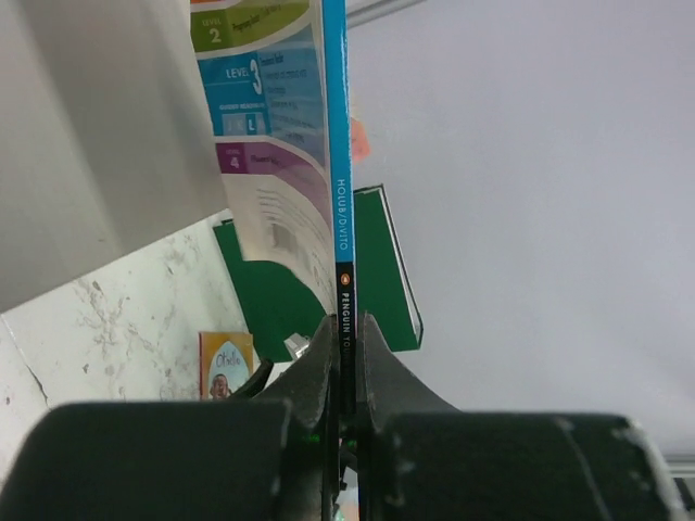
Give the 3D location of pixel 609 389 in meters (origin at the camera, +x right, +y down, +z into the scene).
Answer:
(0.527, 0.262, 0.866)

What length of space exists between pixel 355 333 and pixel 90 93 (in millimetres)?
127

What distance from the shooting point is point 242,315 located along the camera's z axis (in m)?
0.803

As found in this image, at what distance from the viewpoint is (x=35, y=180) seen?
0.419 ft

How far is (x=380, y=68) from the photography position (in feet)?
2.604

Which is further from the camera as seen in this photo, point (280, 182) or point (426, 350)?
point (426, 350)

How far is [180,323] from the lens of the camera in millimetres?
651

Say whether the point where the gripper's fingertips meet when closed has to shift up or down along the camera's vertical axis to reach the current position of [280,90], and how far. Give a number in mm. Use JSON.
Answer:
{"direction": "up", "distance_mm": 75}

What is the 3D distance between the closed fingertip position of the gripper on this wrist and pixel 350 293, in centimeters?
3.8

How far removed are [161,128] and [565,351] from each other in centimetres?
89.1

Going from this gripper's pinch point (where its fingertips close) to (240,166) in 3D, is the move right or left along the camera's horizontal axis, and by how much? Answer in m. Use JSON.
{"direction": "left", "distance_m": 0.043}

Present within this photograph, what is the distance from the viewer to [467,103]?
77.1 cm

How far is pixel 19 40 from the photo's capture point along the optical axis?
0.129 m

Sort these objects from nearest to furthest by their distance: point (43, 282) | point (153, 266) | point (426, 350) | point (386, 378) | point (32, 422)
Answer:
point (386, 378) < point (43, 282) < point (32, 422) < point (153, 266) < point (426, 350)

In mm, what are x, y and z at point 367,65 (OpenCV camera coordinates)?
(26, -371, 800)

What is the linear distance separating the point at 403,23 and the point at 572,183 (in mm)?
420

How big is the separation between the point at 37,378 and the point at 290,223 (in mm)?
437

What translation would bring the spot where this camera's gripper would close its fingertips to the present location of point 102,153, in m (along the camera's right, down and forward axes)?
(-0.088, -0.057, 0.001)

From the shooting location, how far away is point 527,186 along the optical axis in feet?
2.581

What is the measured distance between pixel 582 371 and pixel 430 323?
323 millimetres

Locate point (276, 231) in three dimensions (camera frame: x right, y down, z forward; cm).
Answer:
(-3.2, -1.3, 17.8)

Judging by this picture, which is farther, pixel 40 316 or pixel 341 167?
pixel 40 316

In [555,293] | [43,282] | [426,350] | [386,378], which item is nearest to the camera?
[386,378]

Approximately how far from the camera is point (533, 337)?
87.6cm

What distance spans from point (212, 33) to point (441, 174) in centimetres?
72.3

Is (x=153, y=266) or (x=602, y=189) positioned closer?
(x=153, y=266)

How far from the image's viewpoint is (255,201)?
0.573ft
